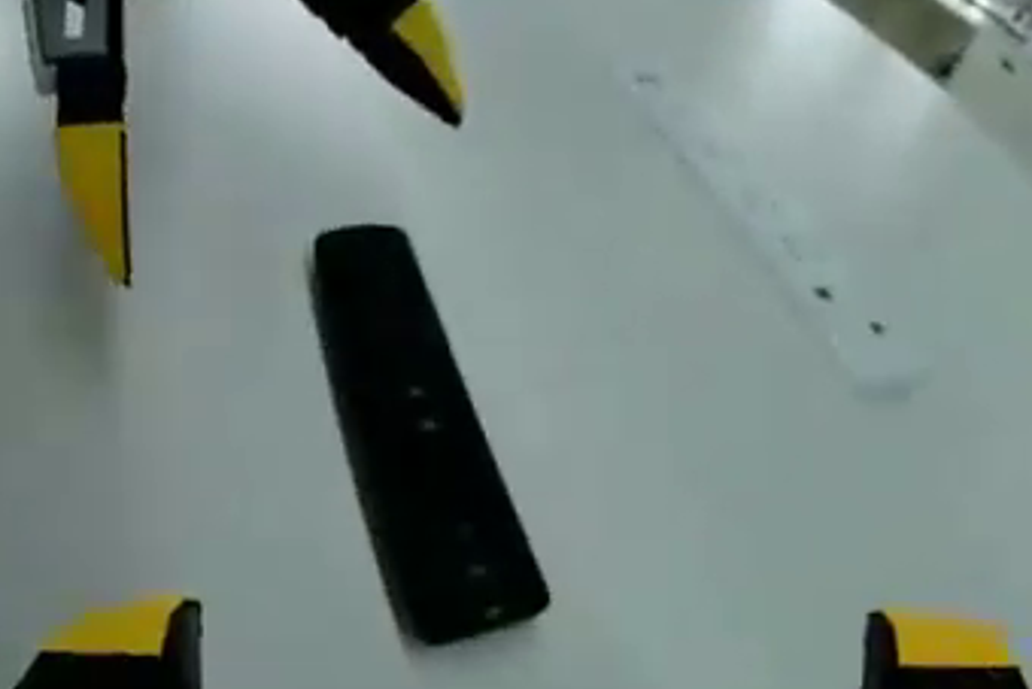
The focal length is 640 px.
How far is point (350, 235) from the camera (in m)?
0.234
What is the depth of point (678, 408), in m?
0.229
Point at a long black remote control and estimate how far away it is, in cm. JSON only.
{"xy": [450, 544], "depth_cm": 16.3}
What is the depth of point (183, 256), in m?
0.223
